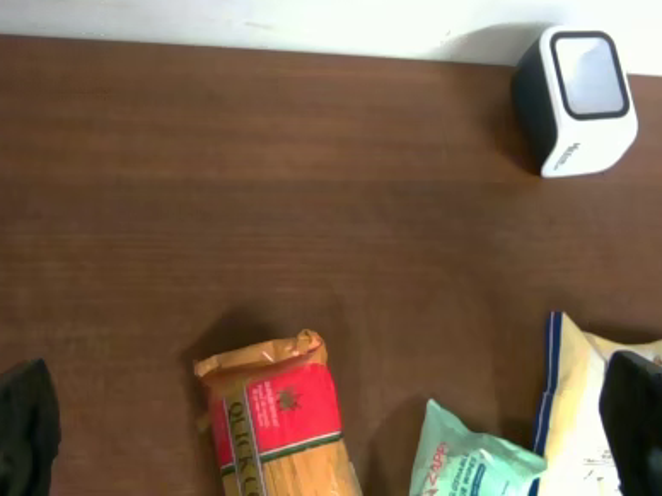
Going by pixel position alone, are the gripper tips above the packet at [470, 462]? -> Yes
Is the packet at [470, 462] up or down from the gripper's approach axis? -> Down
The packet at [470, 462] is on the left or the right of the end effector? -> Right
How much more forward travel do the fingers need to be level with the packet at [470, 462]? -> 173 mm
